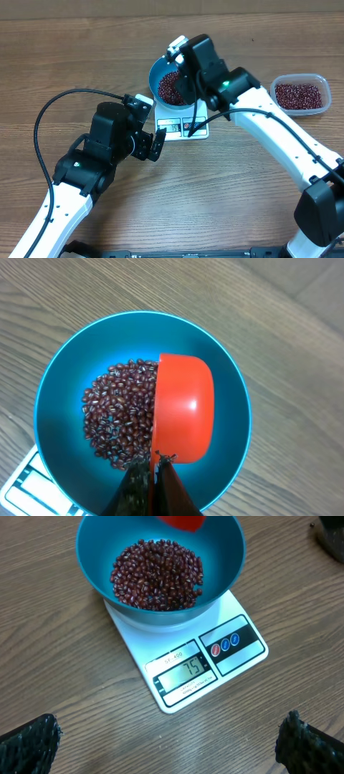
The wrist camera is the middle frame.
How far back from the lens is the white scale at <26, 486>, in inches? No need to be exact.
9 in.
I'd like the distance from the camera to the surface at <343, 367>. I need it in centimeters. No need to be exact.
36 cm.
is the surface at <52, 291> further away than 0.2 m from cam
Yes.
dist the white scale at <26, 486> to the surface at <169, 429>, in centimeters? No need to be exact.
19 cm.
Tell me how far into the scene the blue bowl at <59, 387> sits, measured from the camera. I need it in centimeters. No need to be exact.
18 cm.
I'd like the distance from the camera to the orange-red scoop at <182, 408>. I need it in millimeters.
114 mm.
